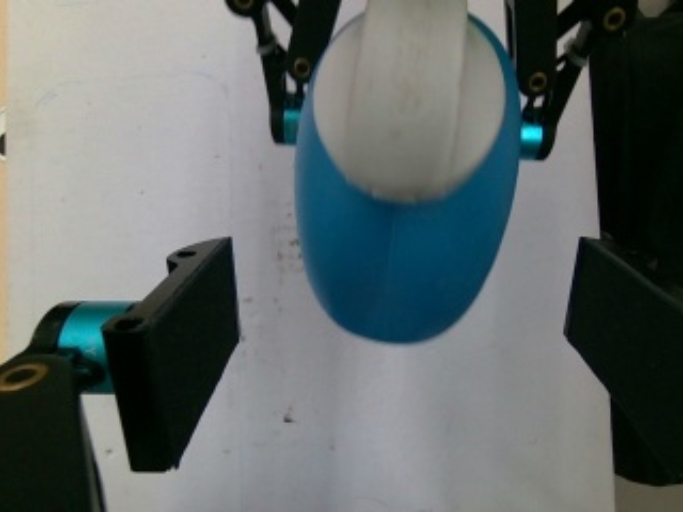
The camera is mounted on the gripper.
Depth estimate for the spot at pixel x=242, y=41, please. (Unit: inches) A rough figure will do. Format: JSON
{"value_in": 16}
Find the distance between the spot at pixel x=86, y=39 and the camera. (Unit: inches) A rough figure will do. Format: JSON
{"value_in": 16}
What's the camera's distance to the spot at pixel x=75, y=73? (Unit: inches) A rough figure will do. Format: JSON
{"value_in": 16}
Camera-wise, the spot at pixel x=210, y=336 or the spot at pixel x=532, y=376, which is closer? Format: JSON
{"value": "spot at pixel x=210, y=336"}
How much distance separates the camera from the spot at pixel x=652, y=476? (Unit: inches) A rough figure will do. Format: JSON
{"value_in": 16}
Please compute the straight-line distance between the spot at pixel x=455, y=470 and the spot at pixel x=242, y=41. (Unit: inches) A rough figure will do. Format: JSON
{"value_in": 16}
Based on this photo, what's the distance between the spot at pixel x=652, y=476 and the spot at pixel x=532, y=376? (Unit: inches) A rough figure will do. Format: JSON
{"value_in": 7}
